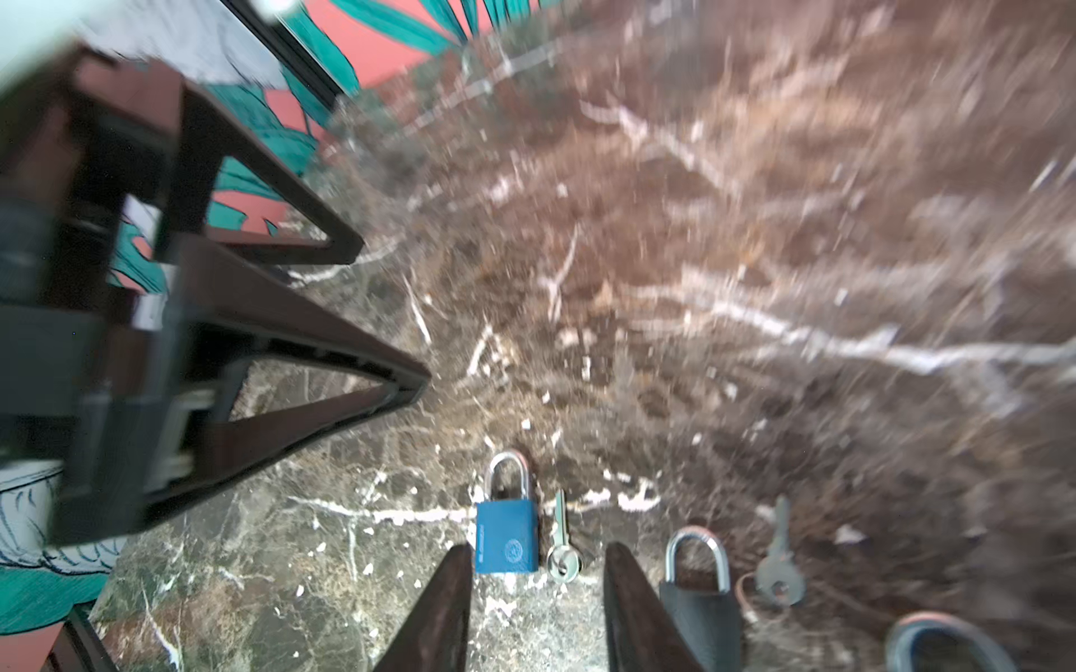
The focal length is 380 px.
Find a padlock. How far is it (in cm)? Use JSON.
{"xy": [506, 542], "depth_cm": 20.6}
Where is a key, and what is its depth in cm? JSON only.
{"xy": [779, 579], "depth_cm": 15.7}
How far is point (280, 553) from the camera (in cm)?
30.3
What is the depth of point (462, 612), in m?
0.083
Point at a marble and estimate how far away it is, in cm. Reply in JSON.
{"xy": [715, 262], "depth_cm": 22.1}
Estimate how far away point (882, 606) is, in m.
0.142
